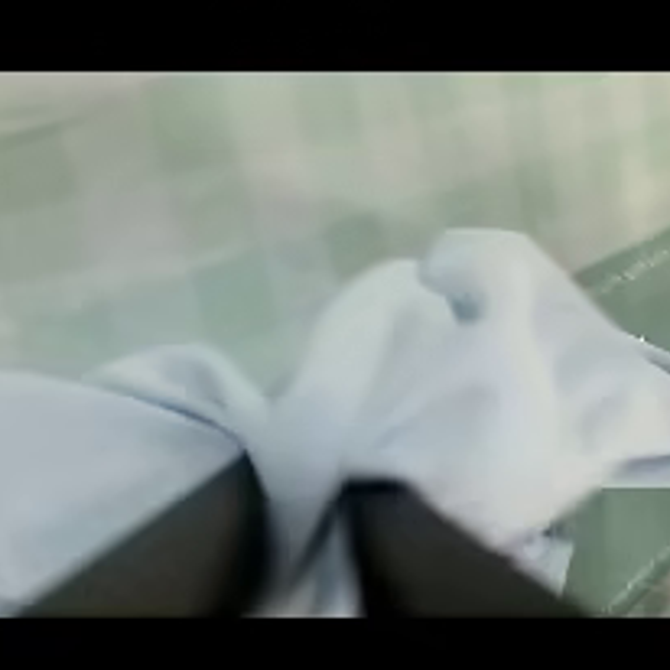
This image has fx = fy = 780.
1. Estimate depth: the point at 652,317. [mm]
577 mm
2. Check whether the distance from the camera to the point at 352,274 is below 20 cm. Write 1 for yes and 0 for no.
0
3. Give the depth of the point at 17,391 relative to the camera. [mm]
285 mm
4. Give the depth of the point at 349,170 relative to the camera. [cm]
39.0 cm
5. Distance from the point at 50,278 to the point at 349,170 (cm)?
16.1 cm
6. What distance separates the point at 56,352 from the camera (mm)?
295 mm
